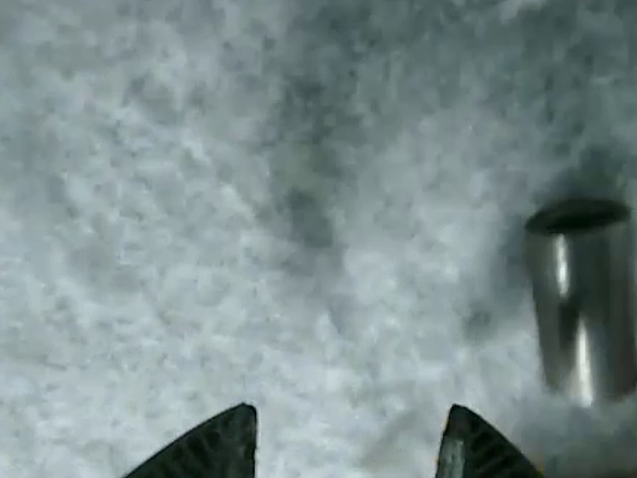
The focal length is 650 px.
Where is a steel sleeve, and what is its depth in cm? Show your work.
Pixel: (582, 302)
Edges: (577, 197), (586, 404)
Size in pixels = sqrt((586 - 577)^2 + (404 - 197)^2) = 207 px
Real size ≈ 4.1 cm
Depth = focal length * real size / size in pixels = 650 * 4.1 / 207 = 12.9 cm
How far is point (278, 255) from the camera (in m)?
0.135
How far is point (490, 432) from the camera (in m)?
0.120
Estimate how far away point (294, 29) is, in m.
0.117
